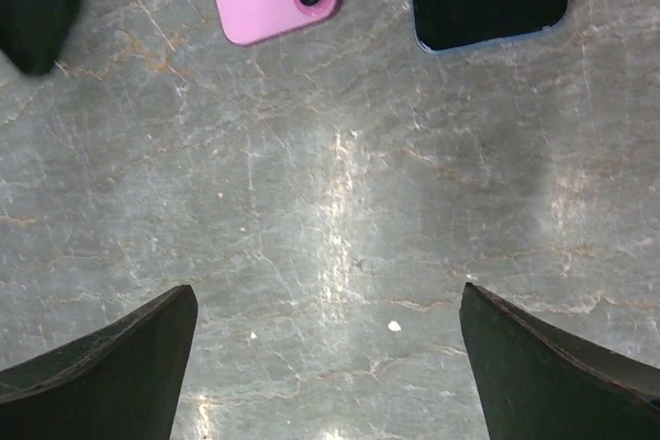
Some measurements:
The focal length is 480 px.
remaining stroke from fingertips to the blue-edged phone	0.146 m
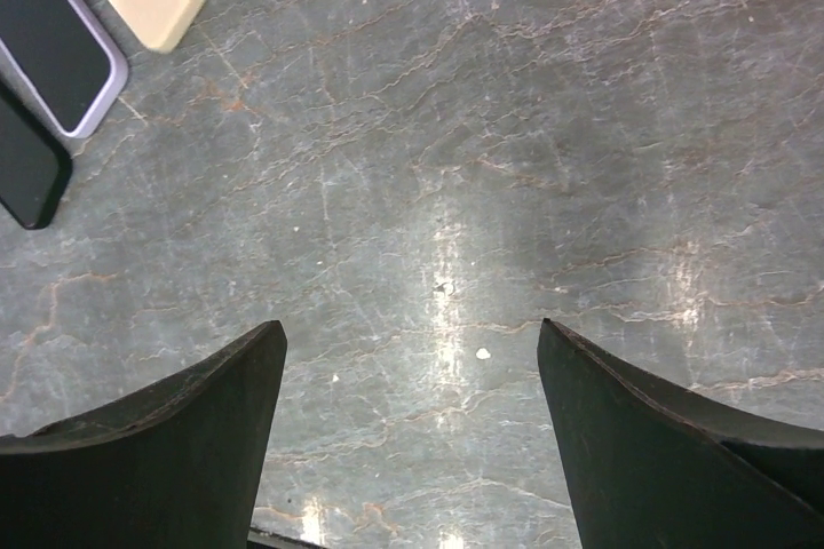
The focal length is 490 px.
remaining stroke from fingertips to the phone seen at column 16, row 157	0.232 m
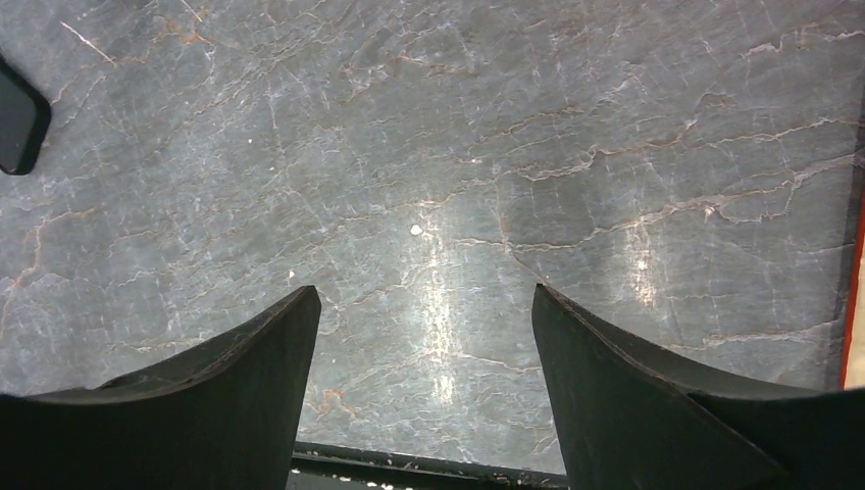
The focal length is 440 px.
remaining stroke from fingertips to the black rubbery phone case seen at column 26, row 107	0.238 m
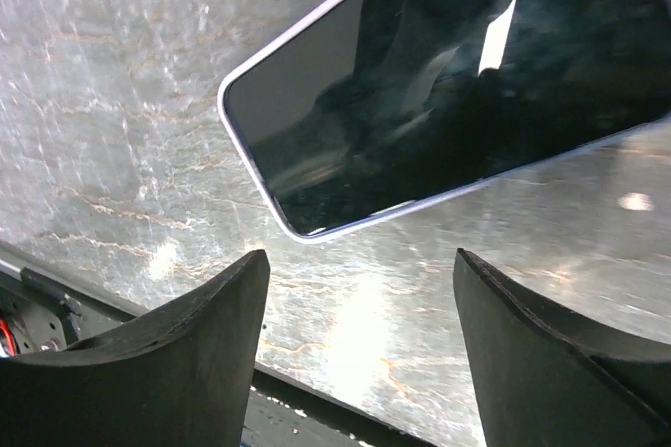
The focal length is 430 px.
remaining stroke from fingertips to the phone	0.041 m
